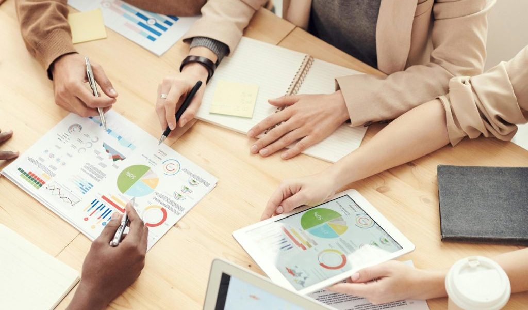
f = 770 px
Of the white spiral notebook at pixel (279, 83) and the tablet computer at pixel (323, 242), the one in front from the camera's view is the tablet computer.
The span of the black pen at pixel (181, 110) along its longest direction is 0.5 ft.
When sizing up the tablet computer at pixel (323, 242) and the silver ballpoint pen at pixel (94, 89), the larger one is the tablet computer.
